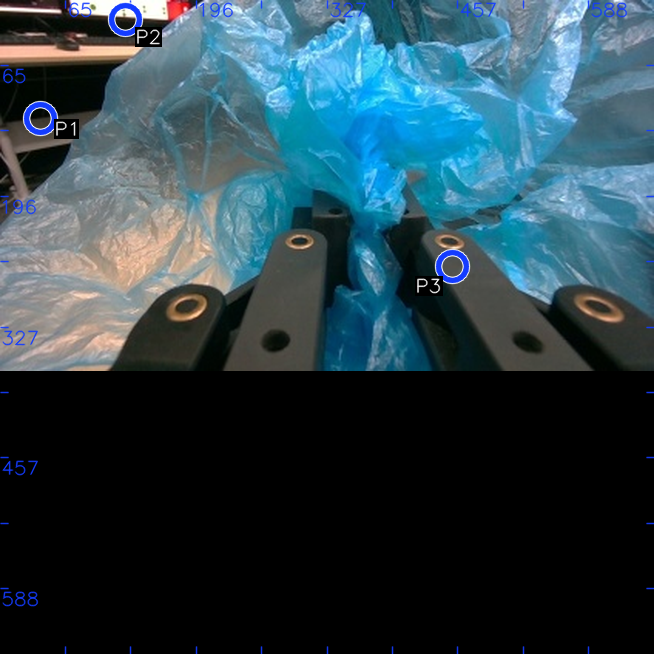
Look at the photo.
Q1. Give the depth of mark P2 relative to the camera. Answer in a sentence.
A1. I'd estimate 1.7 m.

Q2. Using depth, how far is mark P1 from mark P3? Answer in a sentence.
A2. It's about 2.2 m.

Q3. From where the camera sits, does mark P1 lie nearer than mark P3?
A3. No.

